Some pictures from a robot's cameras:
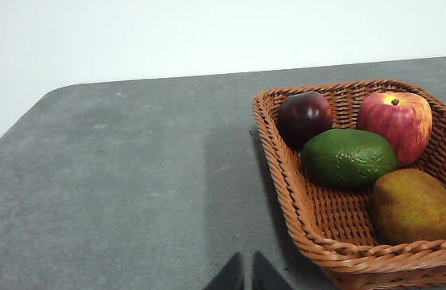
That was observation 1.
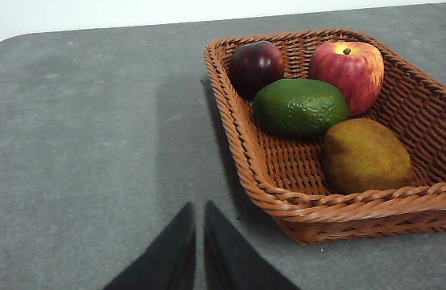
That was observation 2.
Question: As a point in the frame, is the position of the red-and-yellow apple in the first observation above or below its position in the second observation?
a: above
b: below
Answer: b

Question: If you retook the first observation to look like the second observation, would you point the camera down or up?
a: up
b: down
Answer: b

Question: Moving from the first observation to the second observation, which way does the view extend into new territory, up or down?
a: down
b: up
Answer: a

